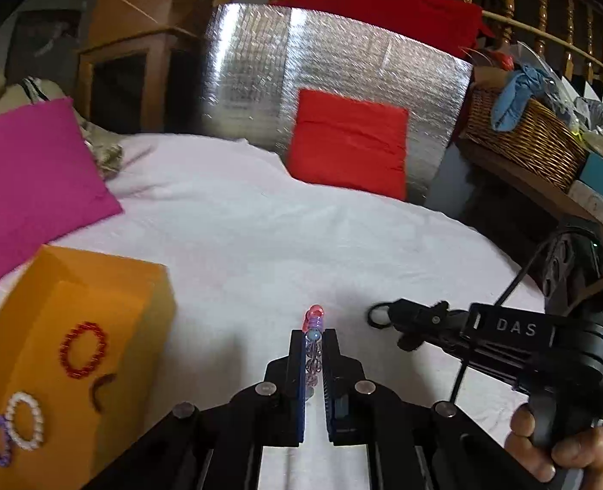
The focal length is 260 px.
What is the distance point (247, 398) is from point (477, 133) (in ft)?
3.02

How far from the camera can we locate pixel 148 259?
1.053 ft

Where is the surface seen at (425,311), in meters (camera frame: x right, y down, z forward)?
(0.082, 0.042, 0.156)

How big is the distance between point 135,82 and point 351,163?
785 mm

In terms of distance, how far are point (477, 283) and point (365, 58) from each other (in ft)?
2.72

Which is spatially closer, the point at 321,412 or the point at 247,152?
the point at 321,412

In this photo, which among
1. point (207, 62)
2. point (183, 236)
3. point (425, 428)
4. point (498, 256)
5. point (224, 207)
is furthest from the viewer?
point (207, 62)

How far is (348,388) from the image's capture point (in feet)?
0.25

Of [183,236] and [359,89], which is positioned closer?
[183,236]

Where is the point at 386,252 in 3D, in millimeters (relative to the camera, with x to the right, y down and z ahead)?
(144, 12, 434)

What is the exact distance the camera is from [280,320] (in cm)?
27.8

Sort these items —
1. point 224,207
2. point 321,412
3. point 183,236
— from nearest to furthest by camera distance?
point 321,412 → point 183,236 → point 224,207

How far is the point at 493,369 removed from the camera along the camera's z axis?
0.15 metres

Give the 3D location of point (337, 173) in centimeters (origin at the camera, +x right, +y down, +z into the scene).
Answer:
(10.7, -21.5, 76.7)

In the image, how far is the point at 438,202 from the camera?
1049 mm

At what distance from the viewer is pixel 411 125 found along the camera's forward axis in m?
0.88

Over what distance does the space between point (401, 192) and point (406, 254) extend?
17.41 inches

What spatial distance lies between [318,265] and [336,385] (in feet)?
0.95

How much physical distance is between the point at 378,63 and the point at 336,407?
40.48 inches

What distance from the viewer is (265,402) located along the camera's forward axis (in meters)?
0.07

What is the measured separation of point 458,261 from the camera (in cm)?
46.8

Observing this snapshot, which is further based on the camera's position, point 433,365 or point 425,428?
point 433,365

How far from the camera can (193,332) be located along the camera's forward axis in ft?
0.80
